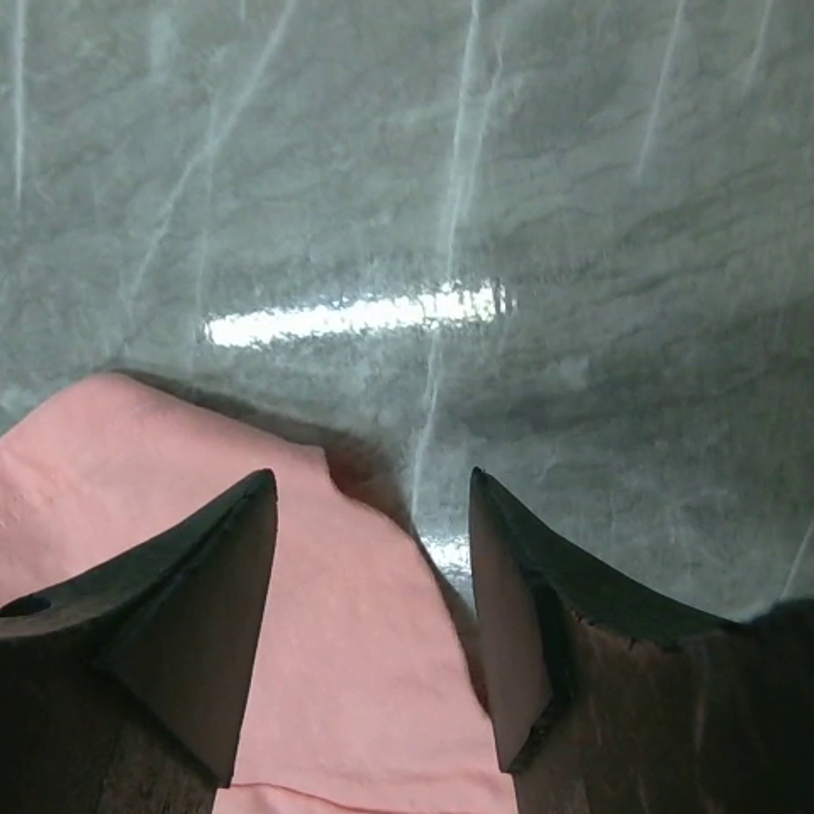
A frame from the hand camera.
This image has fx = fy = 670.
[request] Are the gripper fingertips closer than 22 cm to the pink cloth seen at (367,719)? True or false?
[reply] True
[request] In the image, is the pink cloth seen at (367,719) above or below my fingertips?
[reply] Below
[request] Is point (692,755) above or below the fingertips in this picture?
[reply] Below
